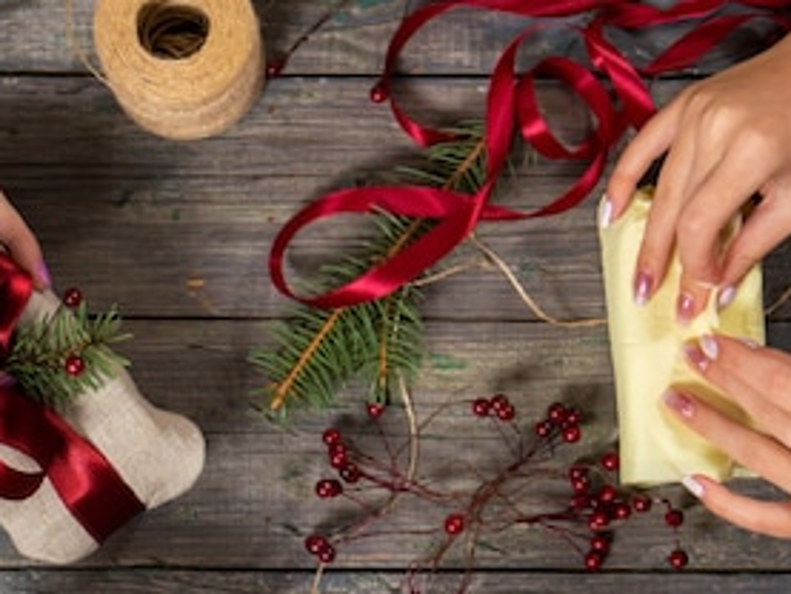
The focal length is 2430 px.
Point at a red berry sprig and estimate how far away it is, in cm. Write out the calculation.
Pixel: (472, 521)
Endpoints: (321, 566), (663, 498)
Span in pixels = sqrt((663 - 321)^2 + (566 - 498)^2) = 349 px
Actual span: about 16.8 cm
Depth = focal length * actual span / span in pixels = 2430 * 16.8 / 349 = 117.0 cm
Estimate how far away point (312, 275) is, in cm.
117.4
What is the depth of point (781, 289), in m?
1.171
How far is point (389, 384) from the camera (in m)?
1.165
